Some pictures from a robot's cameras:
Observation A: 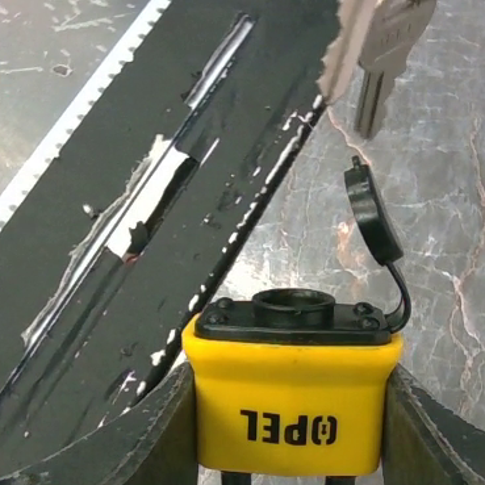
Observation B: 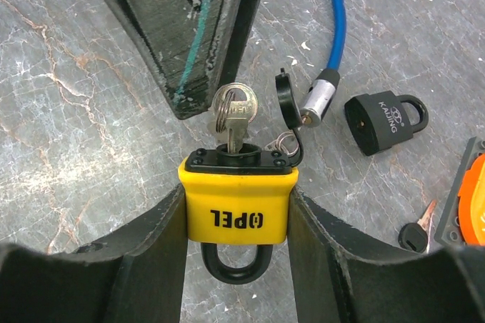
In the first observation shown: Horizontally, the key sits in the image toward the right.
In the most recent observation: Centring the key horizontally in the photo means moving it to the left.
